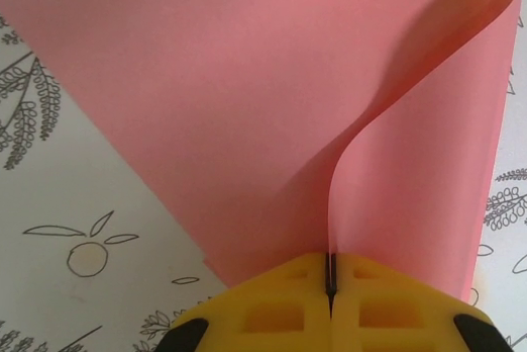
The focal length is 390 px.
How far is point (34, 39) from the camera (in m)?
0.079
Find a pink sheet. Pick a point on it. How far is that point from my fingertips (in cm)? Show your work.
Where the fingertips would meet: at (331, 272), depth ≈ 9.4 cm
Pink sheet: at (285, 77), depth ≈ 8.8 cm
Forward = object depth − fingertip depth = 8.8 − 9.4 = -0.6 cm
Right of the fingertips ≈ -1.0 cm
Down from the fingertips ≈ -4.6 cm
Straight-line distance = √(forward² + right² + down²) = √((-0.6)² + (-1.0)² + (-4.6)²) = 4.7 cm
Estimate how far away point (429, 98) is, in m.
0.093
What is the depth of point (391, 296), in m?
0.070
